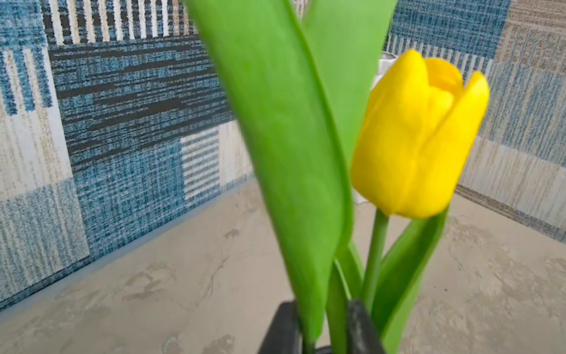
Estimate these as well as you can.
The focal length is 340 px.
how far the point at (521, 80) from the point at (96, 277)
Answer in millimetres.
about 706 mm
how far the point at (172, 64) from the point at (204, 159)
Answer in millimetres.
about 161 mm
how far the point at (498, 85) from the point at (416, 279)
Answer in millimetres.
about 600 mm
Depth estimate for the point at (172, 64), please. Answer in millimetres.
about 471 mm
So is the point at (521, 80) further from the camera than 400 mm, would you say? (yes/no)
yes
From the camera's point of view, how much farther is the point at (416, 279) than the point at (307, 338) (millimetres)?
about 42 mm
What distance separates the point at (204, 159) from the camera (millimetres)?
about 580 mm
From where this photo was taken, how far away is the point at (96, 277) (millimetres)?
about 456 mm
